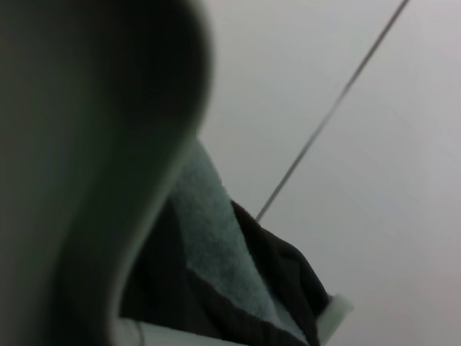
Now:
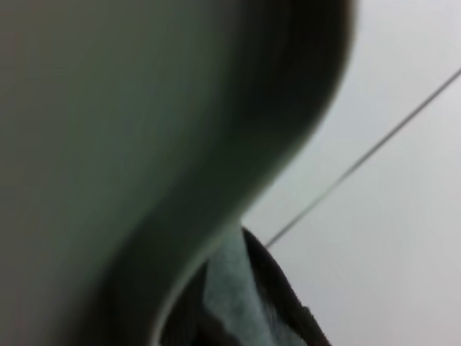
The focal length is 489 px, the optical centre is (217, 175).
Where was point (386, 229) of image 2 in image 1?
[396, 136]
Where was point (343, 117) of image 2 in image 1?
[326, 35]
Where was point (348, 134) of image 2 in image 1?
[335, 52]
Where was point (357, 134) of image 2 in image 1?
[344, 49]
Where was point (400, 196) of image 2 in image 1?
[402, 99]
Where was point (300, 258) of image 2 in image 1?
[317, 187]
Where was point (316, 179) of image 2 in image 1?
[314, 105]
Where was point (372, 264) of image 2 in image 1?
[390, 173]
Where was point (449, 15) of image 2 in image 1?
out of view
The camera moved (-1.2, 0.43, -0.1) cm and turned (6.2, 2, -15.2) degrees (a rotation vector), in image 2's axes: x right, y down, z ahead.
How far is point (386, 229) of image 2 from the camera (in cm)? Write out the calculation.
Same point in image 1: (396, 136)
Lens distortion: small
Without the rotation = (396, 136) rotated by (-6.2, -2, 15.2) degrees = (374, 234)
Shift in x = 374 - 386 = -12 px
Pixels from centre = 374 - 217 = 157 px
Depth = (focal length * move right - pixels from centre * move ahead) / shift = (489 * (-1.2) - 157 * (-0.1)) / (-12) = (-586.8 - (-15.7)) / (-12) = -571.1 / (-12) = 47.6 cm
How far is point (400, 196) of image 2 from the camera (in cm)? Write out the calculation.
Same point in image 1: (402, 99)
Lens distortion: small
Without the rotation = (402, 99) rotated by (-6.2, -2, 15.2) degrees = (388, 200)
Shift in x = 388 - 400 = -12 px
Pixels from centre = 388 - 217 = 171 px
Depth = (focal length * move right - pixels from centre * move ahead) / shift = (489 * (-1.2) - 171 * (-0.1)) / (-12) = (-586.8 - (-17.1)) / (-12) = -569.7 / (-12) = 47.5 cm
